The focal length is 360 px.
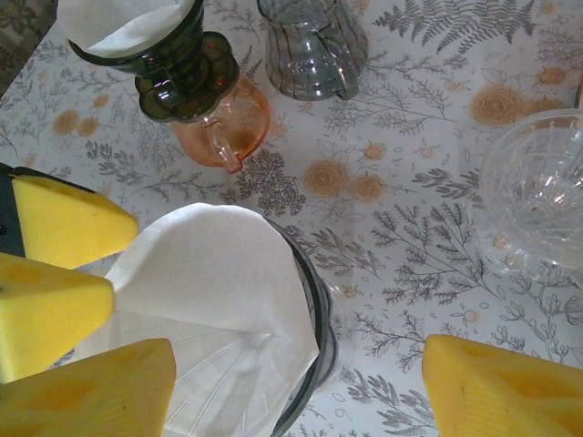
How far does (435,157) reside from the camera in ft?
1.075

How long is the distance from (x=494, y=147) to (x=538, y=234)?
0.326 ft

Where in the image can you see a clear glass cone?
[537, 191]

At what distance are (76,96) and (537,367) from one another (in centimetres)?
56.3

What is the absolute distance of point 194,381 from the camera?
6.61 inches

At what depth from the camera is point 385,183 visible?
331mm

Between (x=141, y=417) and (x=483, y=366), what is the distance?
7.2 cm

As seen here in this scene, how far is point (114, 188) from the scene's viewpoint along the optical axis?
1.336ft

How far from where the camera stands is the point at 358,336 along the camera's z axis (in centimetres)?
29.5

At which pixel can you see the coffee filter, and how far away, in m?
[214,264], 0.173 m

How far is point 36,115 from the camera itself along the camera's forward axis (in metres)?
0.481

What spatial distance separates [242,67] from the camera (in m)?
0.419

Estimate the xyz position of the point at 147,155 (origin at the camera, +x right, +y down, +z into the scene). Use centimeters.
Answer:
(-17.1, -7.3, 41.1)

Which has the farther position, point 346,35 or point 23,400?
point 346,35

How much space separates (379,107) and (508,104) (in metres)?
0.118

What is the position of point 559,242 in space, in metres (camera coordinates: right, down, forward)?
(0.209, 0.019, 0.277)

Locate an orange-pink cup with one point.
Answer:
[219,123]

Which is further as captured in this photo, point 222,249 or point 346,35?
point 346,35

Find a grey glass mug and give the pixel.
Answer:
(314, 45)

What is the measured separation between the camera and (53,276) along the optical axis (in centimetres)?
11.8

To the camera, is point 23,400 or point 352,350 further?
point 352,350
